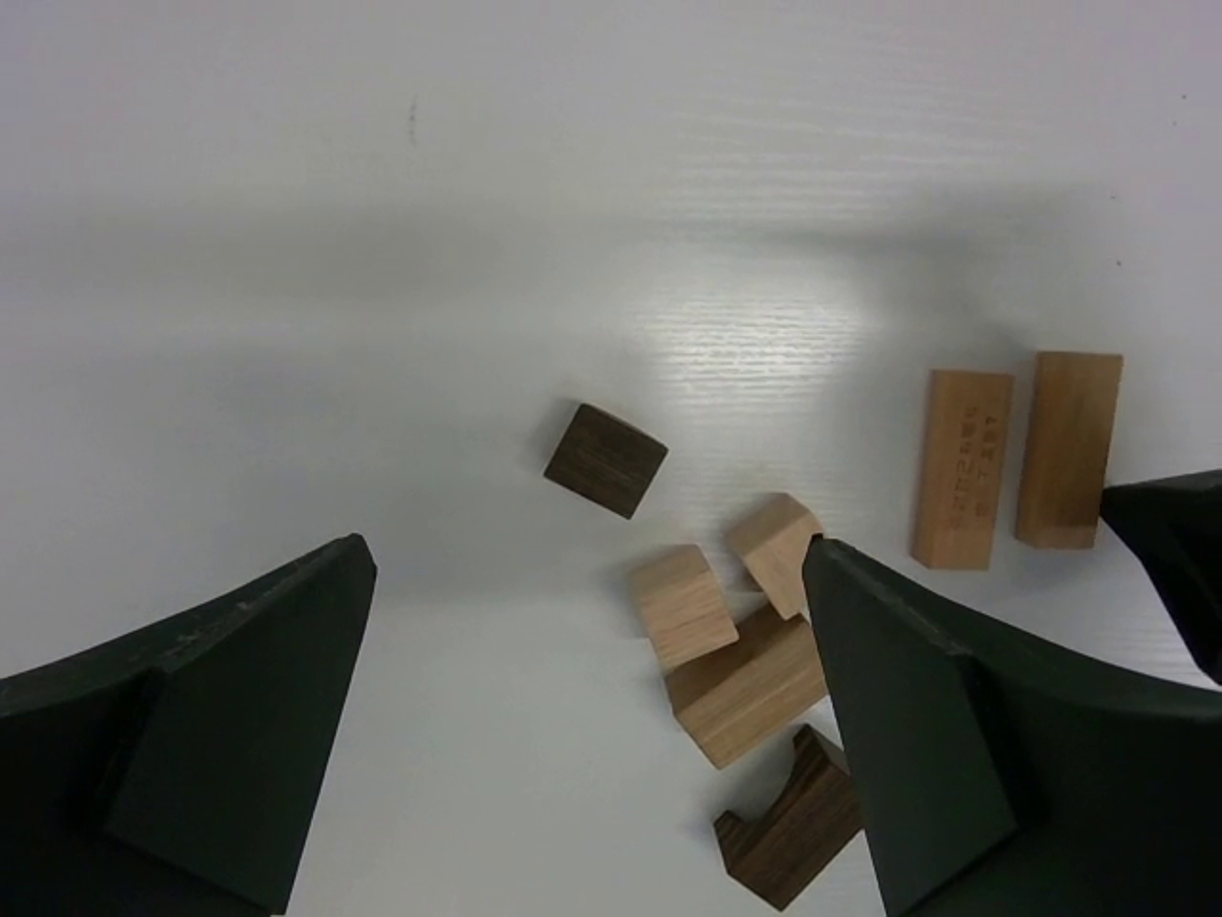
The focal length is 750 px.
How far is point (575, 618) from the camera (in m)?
0.29
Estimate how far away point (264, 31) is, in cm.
24.9
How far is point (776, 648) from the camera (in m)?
0.27
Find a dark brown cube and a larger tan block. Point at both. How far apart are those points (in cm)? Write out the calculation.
Dark brown cube: pixel (608, 459), depth ≈ 26.5 cm
Larger tan block: pixel (749, 684), depth ≈ 27.0 cm
Offset in the image plane ≈ 9.6 cm
Depth offset = 27.0 - 26.5 = 0.5 cm
Total distance = sqrt(offset in the image plane^2 + depth offset^2) = sqrt(9.6^2 + 0.5^2) = 9.6 cm
